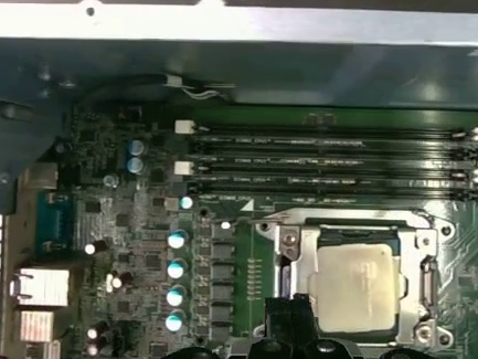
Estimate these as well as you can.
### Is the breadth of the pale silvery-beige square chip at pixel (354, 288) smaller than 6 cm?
yes

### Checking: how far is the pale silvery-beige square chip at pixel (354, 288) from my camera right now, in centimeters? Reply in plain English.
The pale silvery-beige square chip at pixel (354, 288) has a depth from the camera of 21.8 cm.

